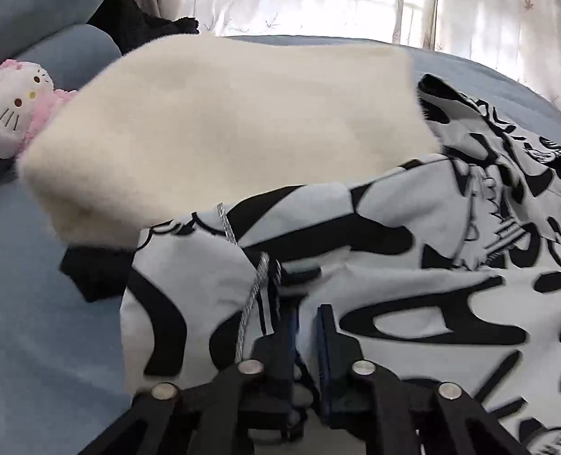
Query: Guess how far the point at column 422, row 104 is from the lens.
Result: The point at column 422, row 104 sits about 275 mm away.
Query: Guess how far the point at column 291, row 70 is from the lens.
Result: The point at column 291, row 70 sits about 201 mm away.
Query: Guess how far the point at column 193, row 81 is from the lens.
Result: The point at column 193, row 81 sits about 183 mm away.
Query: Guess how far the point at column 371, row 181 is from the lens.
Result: The point at column 371, row 181 sits about 123 mm away.
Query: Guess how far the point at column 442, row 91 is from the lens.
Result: The point at column 442, row 91 sits about 247 mm away.
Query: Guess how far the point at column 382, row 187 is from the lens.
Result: The point at column 382, row 187 sits about 122 mm away.
